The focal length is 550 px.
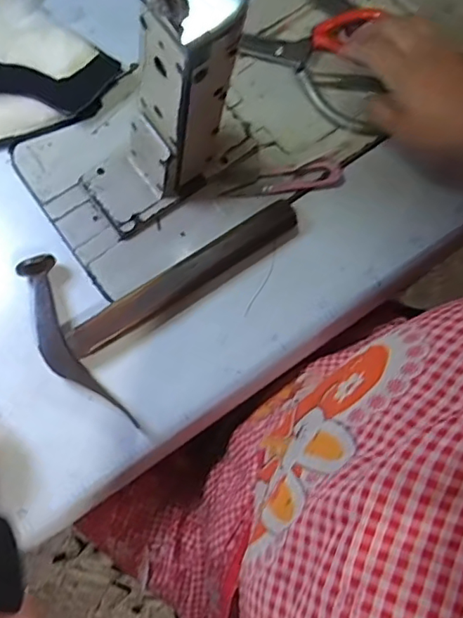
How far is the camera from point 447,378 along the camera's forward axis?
0.261 m

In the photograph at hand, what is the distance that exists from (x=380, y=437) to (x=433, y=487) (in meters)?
0.051

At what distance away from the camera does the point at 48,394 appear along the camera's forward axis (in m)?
0.429

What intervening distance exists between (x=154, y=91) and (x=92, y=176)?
0.372ft

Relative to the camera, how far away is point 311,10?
1.741 feet

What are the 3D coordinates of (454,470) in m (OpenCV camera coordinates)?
(0.076, 0.058, 0.204)

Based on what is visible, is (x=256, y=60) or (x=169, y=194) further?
(x=256, y=60)

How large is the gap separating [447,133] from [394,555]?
342 millimetres

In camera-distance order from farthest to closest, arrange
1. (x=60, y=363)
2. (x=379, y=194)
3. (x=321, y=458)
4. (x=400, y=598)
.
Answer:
(x=379, y=194) → (x=60, y=363) → (x=321, y=458) → (x=400, y=598)

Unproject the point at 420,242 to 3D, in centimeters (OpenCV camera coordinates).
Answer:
(15.5, -5.5, 50.2)

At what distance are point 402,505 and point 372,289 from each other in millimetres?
298

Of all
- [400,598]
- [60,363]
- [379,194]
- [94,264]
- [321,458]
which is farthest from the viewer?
[379,194]

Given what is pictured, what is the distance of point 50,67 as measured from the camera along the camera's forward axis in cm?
45.9

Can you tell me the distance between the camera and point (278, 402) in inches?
18.66

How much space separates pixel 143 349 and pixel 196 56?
0.219 m

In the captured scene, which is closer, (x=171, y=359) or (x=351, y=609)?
(x=351, y=609)

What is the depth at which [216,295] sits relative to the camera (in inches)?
18.21

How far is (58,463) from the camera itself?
41.5 cm

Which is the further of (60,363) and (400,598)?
(60,363)

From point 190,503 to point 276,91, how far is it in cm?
38.1

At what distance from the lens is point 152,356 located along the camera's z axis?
1.438 ft

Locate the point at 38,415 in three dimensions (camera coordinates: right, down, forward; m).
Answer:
(-0.159, 0.087, 0.423)

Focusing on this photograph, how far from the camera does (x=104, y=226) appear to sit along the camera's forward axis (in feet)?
1.488
